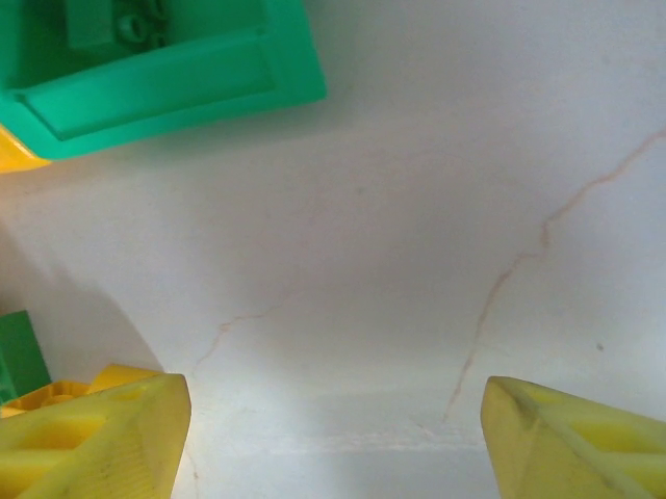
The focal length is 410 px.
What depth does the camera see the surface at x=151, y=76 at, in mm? 138 mm.
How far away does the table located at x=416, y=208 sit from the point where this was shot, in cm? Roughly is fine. 16 cm.
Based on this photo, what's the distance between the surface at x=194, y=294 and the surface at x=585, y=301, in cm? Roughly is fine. 16 cm.
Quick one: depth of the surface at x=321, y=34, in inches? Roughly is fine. 7 in.
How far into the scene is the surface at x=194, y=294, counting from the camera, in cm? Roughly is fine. 19 cm.
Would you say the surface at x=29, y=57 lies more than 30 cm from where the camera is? No.
